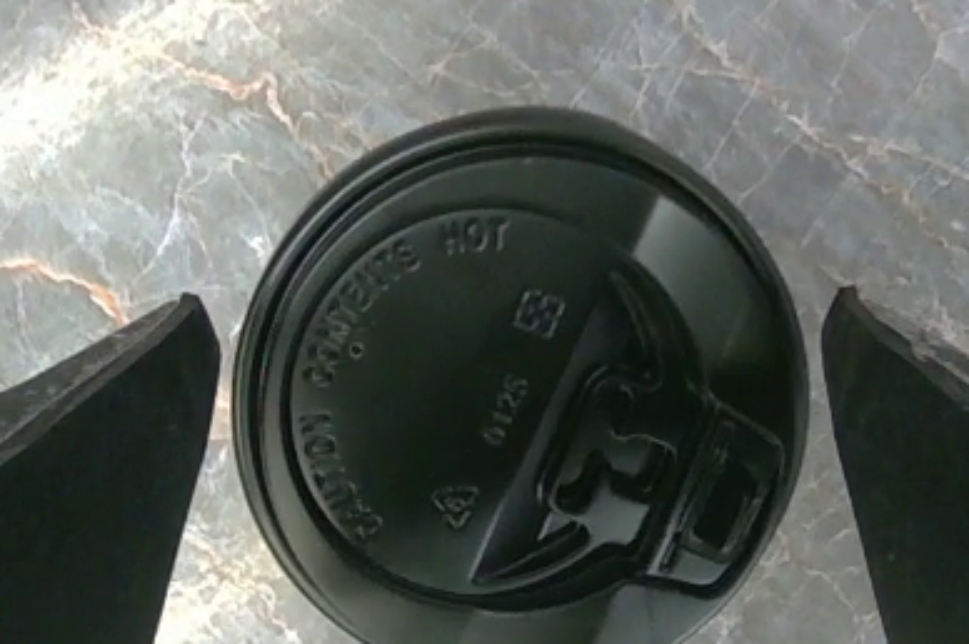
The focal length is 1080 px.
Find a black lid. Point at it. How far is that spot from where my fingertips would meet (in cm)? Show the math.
Where the fingertips would meet: at (517, 322), depth ≈ 15.0 cm
Black lid: at (523, 360), depth ≈ 15.2 cm
Ahead = object depth − fingertip depth = 15.2 − 15.0 = 0.2 cm
Right of the fingertips ≈ 0.1 cm
Down from the fingertips ≈ 0.6 cm
Distance = √(ahead² + right² + down²) = √(0.2² + 0.1² + 0.6²) = 0.6 cm
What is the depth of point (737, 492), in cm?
15.6
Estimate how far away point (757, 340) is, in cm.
15.4
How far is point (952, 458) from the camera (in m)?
0.105
